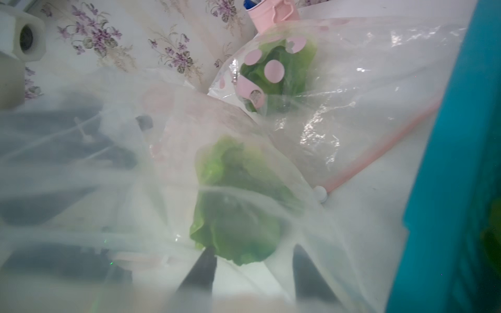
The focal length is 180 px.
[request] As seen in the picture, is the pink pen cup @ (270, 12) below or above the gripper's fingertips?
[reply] Above.
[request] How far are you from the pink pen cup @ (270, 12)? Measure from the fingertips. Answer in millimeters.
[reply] About 392 millimeters.
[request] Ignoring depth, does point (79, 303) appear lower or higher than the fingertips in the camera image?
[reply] Lower.
